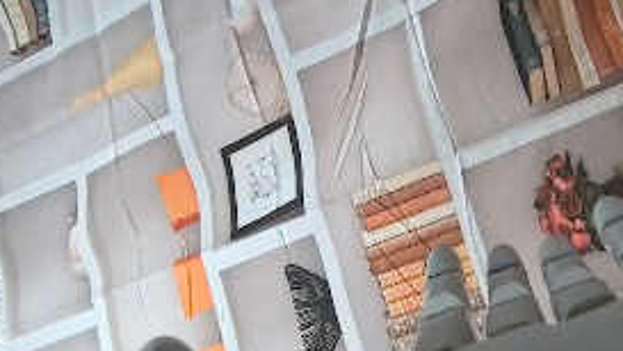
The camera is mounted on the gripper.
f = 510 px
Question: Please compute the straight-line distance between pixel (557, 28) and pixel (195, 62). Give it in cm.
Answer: 41.1

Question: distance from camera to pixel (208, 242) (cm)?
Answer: 62.5

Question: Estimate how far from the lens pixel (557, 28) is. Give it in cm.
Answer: 47.6

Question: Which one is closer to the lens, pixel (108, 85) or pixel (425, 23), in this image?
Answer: pixel (425, 23)

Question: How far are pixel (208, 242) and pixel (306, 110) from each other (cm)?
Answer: 18.0

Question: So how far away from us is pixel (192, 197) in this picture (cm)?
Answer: 64.4

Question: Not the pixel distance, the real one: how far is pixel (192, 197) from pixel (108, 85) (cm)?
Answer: 17.8

